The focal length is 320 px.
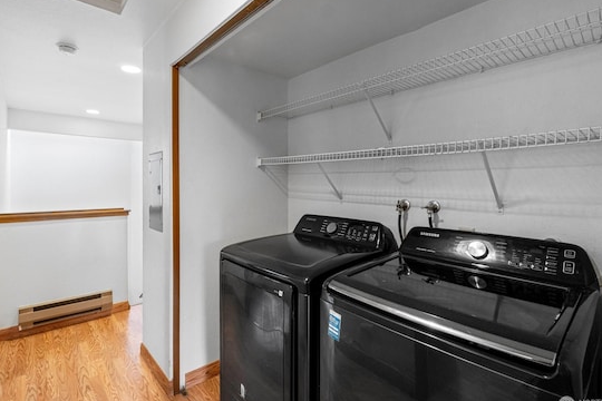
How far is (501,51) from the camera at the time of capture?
4.33ft

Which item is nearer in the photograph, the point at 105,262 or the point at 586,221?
the point at 586,221

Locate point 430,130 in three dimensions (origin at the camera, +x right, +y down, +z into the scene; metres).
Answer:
(0.67, -0.36, 1.66)

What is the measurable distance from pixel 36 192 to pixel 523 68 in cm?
471

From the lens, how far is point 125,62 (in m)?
2.50

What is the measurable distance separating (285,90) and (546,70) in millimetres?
1686

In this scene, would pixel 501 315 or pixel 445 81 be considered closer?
pixel 501 315

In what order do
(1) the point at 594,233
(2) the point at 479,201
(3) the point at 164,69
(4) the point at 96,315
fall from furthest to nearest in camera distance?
(4) the point at 96,315, (3) the point at 164,69, (2) the point at 479,201, (1) the point at 594,233

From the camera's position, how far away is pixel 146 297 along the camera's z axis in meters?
2.34

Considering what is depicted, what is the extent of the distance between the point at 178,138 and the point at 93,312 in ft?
7.94

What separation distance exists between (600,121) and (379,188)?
37.8 inches

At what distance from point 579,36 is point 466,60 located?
1.16ft

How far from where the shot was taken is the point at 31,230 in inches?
114

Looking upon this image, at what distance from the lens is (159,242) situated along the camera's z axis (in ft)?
6.79

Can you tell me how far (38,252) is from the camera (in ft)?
9.69

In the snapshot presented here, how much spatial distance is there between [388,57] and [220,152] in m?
1.21

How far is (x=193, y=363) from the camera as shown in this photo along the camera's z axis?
2.09 meters

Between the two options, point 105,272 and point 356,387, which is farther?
point 105,272

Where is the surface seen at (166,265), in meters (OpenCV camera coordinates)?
(-0.86, 0.41, 1.98)

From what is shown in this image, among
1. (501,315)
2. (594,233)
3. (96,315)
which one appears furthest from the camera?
(96,315)

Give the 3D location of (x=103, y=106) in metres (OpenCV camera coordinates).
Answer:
(-2.44, -1.16, 3.70)

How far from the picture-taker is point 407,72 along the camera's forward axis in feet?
5.33

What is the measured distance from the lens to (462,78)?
1.54 m
